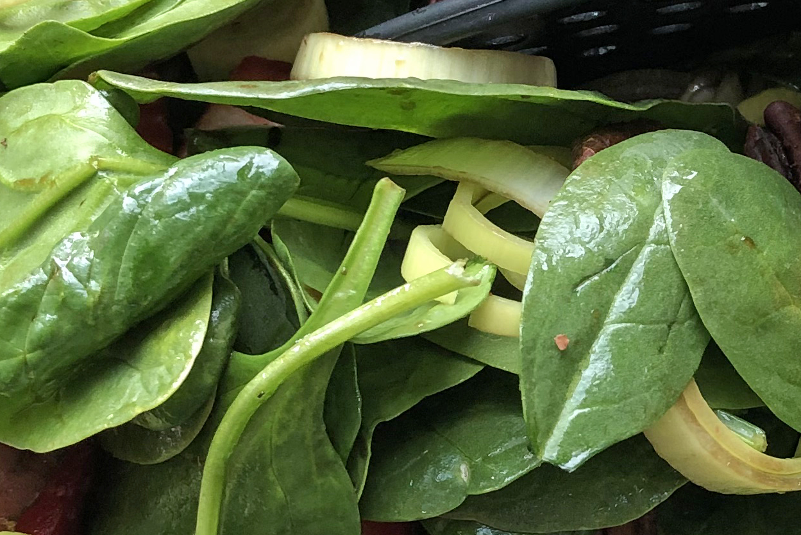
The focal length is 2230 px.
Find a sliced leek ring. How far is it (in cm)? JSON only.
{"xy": [413, 62], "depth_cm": 26.9}
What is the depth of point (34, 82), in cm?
27.3
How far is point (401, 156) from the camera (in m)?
0.27
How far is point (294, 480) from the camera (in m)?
0.26
